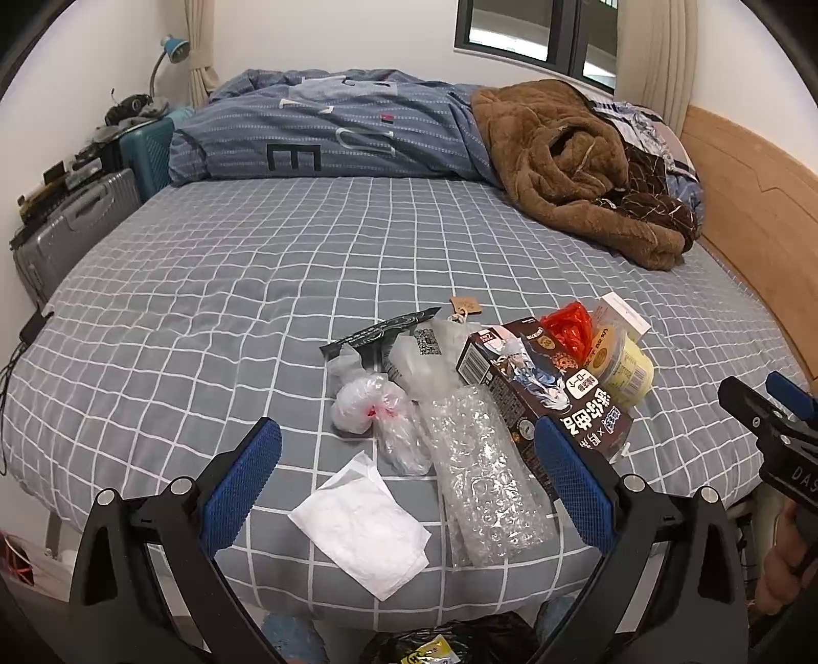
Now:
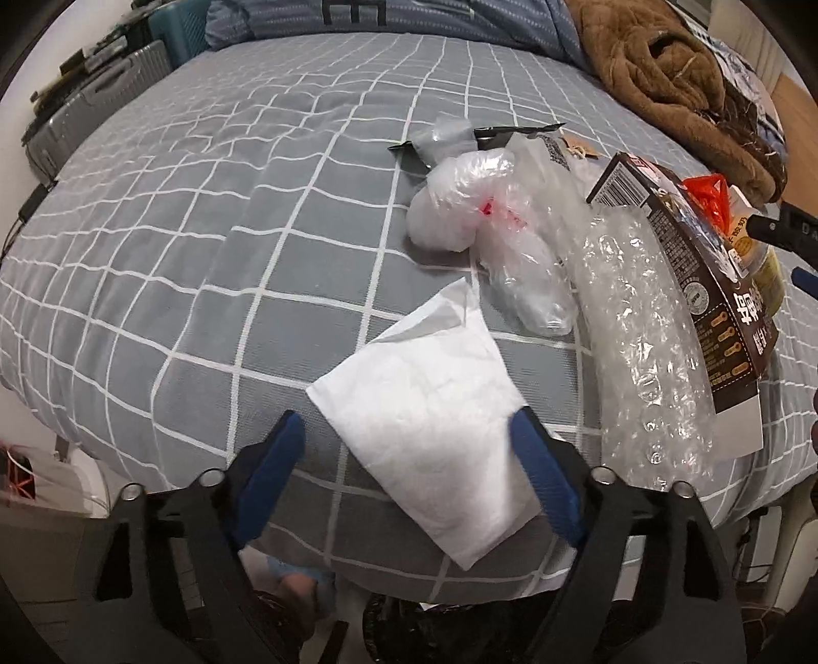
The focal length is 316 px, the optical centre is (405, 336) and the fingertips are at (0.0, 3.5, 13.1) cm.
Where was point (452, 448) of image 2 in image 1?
[363, 539]
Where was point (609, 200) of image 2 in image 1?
[468, 369]
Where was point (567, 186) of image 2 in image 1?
[437, 367]
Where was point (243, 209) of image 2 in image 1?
[230, 399]
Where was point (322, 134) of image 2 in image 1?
[274, 335]
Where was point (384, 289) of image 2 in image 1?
[322, 458]
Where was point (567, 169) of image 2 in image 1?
[437, 353]
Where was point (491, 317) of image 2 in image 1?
[383, 468]
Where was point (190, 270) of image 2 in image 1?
[204, 443]
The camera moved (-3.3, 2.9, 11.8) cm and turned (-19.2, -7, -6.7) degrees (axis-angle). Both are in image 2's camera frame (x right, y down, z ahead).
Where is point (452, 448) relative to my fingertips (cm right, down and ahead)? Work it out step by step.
Match in image 1: (363, 539)
Lens distortion: too large to triangulate
Estimated depth ≈ 11.2 cm
Right of the camera ≈ 1.7 cm
Down from the camera ≈ 4.2 cm
Offset = (right, down, depth) - fingertips = (1.7, 4.2, 11.2) - (0.0, 3.5, 13.1) = (1.7, 0.7, -1.9) cm
Between the fingers? yes
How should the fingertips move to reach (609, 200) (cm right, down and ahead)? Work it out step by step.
Match in image 1: (468, 369)
Lens distortion: too large to triangulate
Estimated depth ≈ 15.0 cm
Right of the camera ≈ 12.4 cm
Down from the camera ≈ -8.3 cm
Offset = (right, down, depth) - fingertips = (12.4, -8.3, 15.0) - (0.0, 3.5, 13.1) = (12.4, -11.8, 1.9) cm
Between the fingers? no
